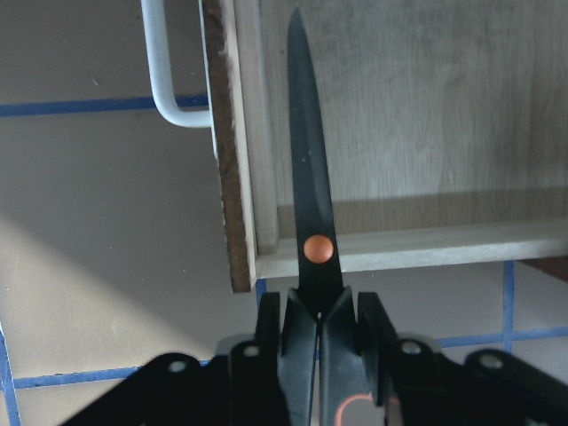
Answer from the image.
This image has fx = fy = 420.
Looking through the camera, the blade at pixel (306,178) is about 140 mm away.
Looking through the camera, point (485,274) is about 391 mm away.
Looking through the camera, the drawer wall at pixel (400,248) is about 232 mm away.
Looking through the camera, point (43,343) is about 371 mm away.
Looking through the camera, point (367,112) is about 244 mm away.
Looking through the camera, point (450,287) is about 390 mm away.
